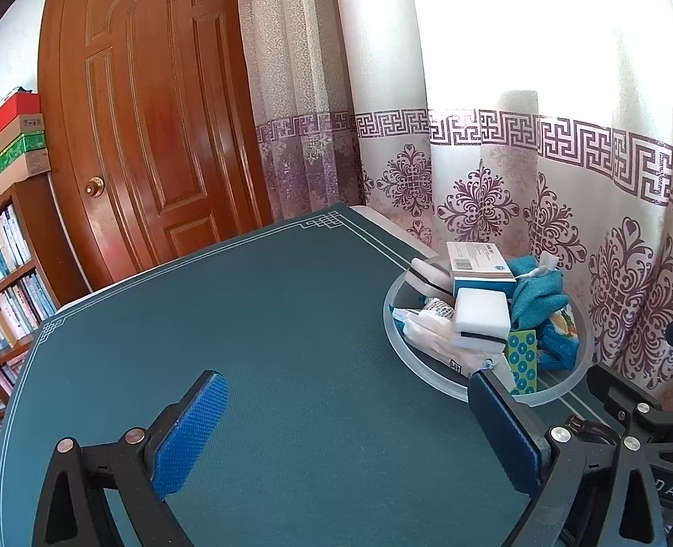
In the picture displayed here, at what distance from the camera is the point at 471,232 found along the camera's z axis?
1.261ft

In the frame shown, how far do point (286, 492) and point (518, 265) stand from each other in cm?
30.4

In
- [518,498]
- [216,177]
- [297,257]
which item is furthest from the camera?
[216,177]

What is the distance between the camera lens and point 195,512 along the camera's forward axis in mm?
155

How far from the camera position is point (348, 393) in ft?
0.815

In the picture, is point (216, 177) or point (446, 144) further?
point (216, 177)

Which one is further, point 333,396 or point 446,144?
point 446,144

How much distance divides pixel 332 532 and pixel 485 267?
27.2cm

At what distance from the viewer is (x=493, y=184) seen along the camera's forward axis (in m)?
0.370

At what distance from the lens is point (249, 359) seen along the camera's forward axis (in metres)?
0.299

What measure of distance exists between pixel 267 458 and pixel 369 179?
1.687 ft

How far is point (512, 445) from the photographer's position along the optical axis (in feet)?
0.212

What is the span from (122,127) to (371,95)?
2.778 feet

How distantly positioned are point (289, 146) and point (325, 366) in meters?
0.494

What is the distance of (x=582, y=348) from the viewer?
19.8 centimetres

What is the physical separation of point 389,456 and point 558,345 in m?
0.176

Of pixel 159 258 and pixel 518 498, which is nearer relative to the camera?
pixel 518 498

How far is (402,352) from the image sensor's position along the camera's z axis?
238 mm

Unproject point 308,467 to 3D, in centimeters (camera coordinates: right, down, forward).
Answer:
(-2.3, 14.9, 19.1)

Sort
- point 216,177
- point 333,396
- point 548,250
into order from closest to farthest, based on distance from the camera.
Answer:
1. point 333,396
2. point 548,250
3. point 216,177

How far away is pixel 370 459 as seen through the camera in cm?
19.2

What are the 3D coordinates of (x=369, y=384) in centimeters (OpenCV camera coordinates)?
(2.9, 10.1, 25.3)

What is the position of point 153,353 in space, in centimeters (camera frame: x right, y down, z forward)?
(-23.7, 10.0, 31.7)
